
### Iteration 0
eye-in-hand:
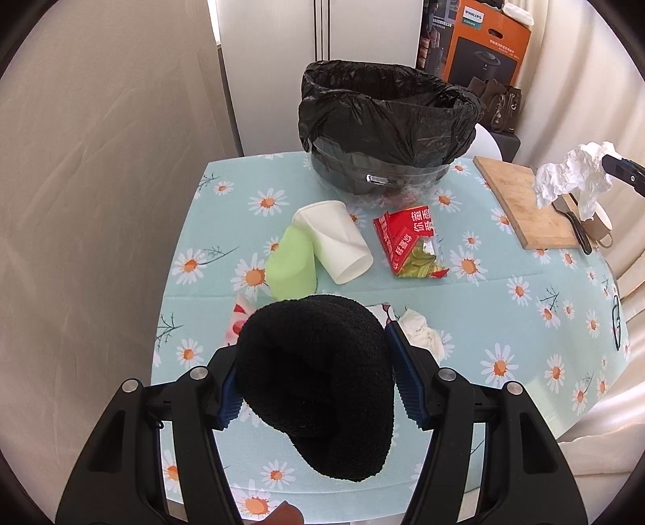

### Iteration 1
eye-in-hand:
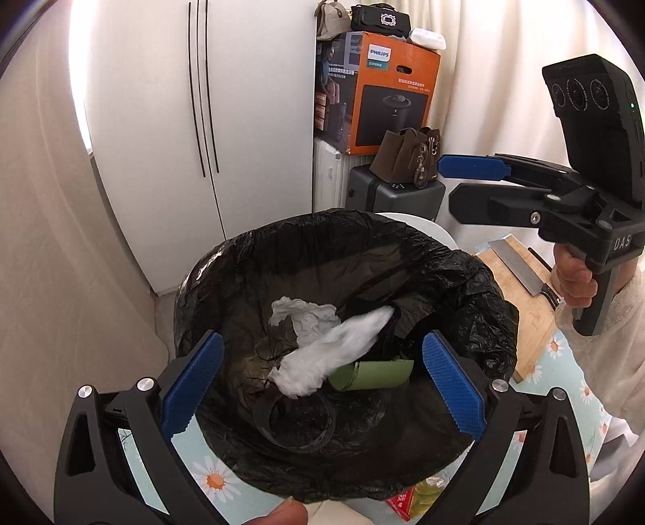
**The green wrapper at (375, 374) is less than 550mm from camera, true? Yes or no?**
Yes.

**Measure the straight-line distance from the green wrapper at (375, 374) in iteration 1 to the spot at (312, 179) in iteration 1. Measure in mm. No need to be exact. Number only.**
1163

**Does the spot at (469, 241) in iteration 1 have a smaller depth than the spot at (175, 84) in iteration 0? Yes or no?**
No.

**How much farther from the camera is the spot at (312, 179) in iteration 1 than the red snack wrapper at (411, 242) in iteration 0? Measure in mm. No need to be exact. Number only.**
922

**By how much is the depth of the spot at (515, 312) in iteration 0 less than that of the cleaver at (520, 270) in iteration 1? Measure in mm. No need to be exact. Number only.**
153

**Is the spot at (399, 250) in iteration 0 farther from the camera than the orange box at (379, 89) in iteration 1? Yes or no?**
No.

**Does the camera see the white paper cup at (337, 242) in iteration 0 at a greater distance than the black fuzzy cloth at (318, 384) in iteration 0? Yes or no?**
Yes.

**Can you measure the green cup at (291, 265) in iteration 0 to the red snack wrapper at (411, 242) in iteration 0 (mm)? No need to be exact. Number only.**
182

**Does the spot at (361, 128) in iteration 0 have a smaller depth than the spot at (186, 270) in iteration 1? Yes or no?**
Yes.

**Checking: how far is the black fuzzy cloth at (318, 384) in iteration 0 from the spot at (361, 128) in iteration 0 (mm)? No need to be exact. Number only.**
252

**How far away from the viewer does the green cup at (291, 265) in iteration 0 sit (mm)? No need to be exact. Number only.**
232

